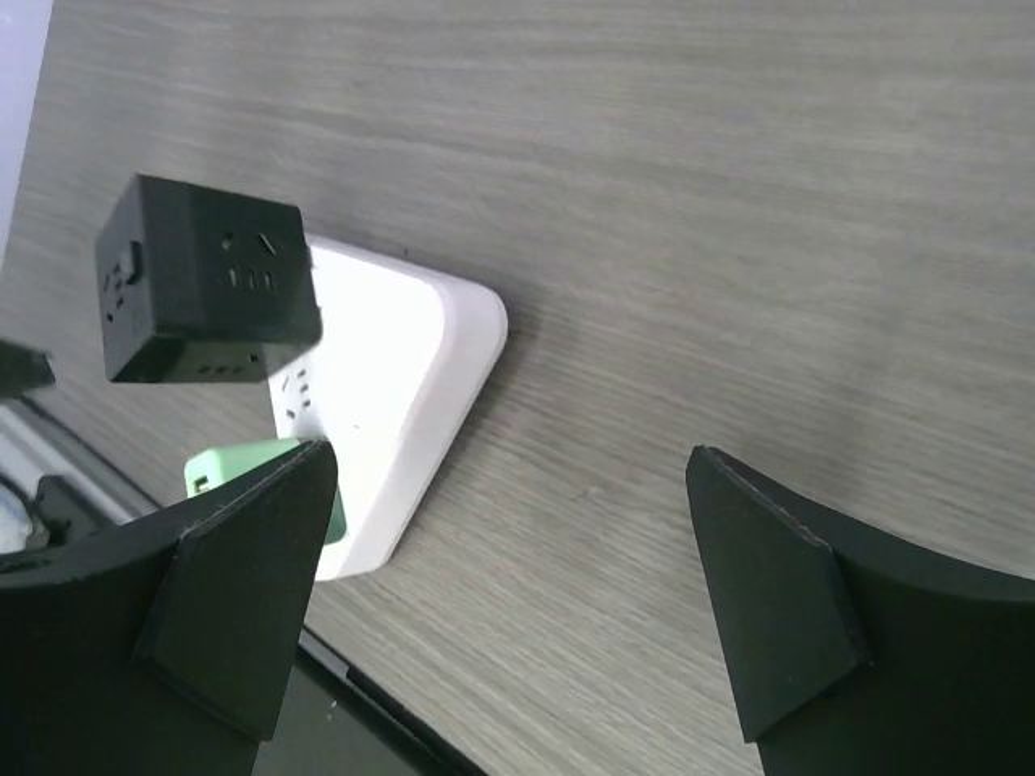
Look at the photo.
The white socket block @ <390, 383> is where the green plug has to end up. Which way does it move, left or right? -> Right
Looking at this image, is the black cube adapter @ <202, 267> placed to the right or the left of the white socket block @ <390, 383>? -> Left
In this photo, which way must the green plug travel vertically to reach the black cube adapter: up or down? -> Up
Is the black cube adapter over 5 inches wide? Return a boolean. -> False
